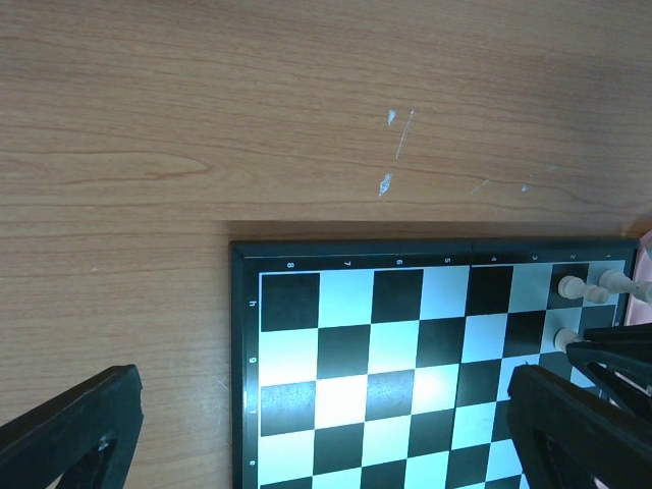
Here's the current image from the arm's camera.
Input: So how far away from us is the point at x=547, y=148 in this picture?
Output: Roughly 0.262 meters from the viewpoint.
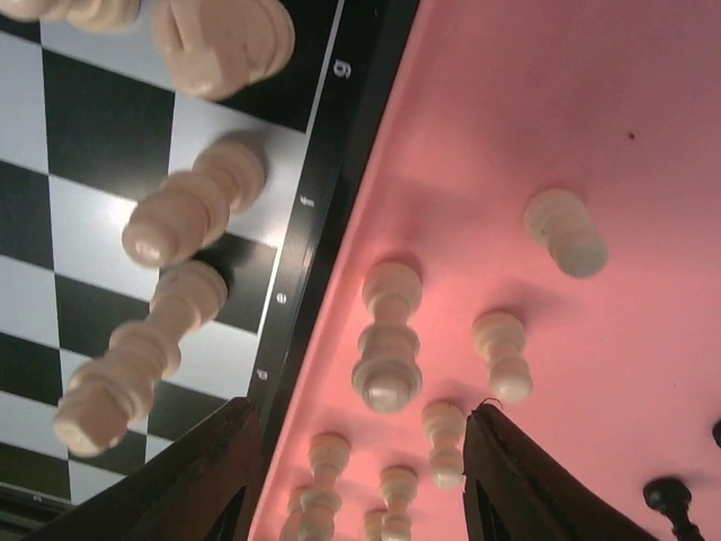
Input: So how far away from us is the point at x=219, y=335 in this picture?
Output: Roughly 0.137 meters from the viewpoint.
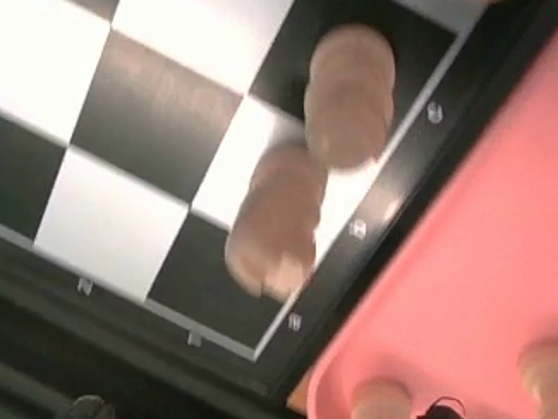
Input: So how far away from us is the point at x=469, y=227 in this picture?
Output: Roughly 0.164 meters from the viewpoint.
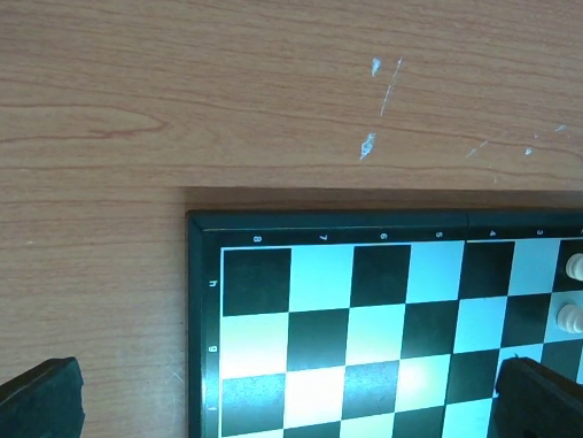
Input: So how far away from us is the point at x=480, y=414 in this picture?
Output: Roughly 0.262 meters from the viewpoint.
